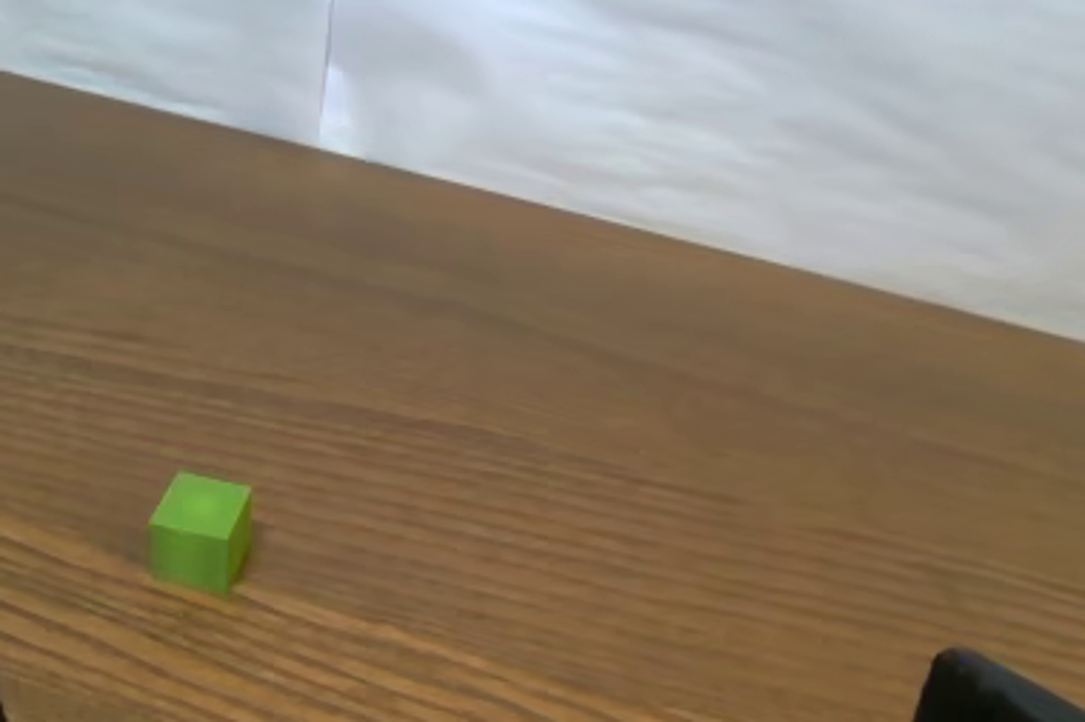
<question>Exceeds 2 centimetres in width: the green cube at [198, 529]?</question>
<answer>yes</answer>
